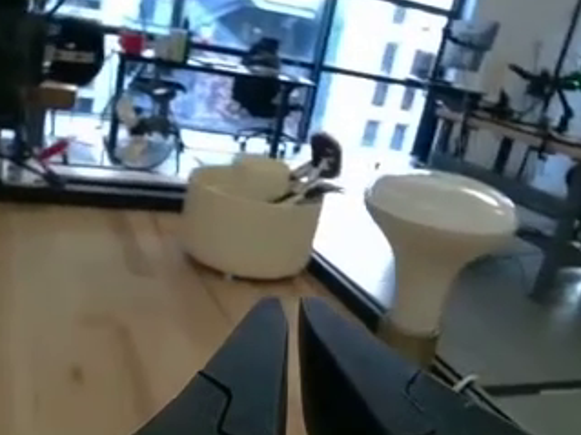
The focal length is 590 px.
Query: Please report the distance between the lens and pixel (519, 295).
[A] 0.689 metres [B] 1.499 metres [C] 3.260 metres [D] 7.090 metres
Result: C
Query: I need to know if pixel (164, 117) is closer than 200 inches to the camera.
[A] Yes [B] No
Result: A
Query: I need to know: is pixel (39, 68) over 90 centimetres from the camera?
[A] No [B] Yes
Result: A
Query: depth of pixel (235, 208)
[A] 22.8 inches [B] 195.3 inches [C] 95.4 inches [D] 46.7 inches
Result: A
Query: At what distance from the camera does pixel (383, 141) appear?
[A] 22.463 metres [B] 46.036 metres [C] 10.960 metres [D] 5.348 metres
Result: D
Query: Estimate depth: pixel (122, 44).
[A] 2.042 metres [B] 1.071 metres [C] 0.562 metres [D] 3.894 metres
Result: D
